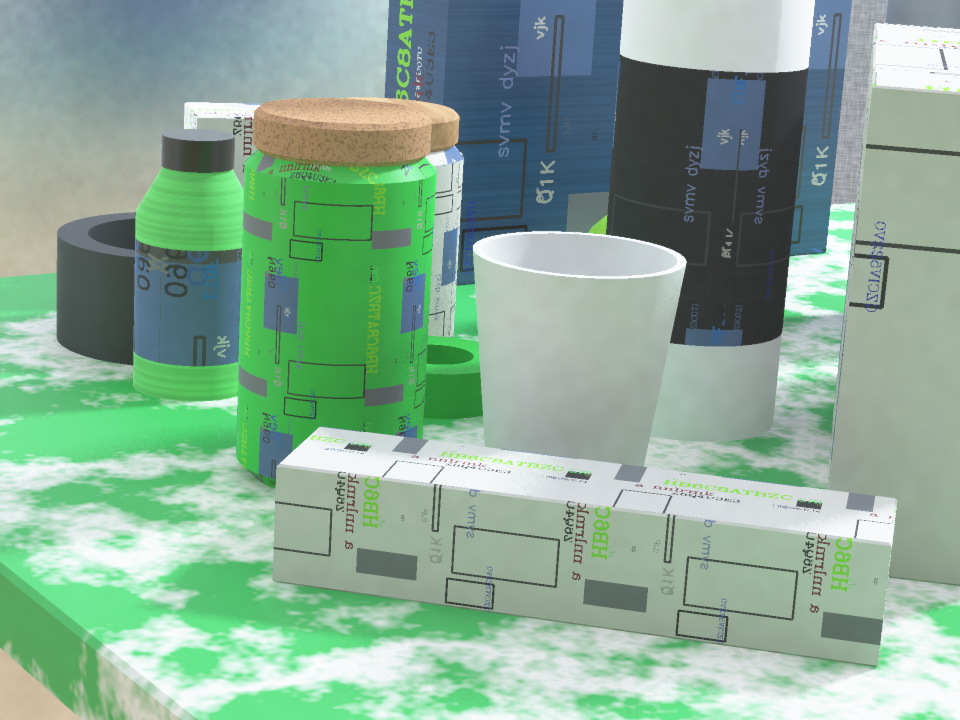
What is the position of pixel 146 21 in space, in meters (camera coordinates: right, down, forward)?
(-0.200, -0.203, 1.267)

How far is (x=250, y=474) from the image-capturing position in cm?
78.1

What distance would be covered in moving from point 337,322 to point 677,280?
12.0cm

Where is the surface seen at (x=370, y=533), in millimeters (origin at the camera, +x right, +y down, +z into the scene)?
(-35, 55, 665)

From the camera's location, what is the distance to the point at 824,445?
33.83 inches

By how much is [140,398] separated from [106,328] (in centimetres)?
6.0

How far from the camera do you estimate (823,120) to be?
1.206m

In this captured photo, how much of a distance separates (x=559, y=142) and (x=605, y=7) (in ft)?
0.244

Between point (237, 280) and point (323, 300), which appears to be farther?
point (237, 280)

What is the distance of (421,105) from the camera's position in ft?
3.146

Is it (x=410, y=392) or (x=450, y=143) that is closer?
(x=410, y=392)

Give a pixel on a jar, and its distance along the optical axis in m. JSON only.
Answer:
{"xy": [333, 275], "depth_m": 0.734}

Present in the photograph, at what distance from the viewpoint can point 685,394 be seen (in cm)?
84.9

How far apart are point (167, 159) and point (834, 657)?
0.362m

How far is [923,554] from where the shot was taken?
0.710 metres

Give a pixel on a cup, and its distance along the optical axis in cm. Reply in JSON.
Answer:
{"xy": [573, 341], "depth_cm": 71.0}

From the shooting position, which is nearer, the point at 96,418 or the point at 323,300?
the point at 323,300

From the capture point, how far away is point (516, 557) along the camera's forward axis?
65.6 cm

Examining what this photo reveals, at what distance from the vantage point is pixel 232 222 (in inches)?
33.65
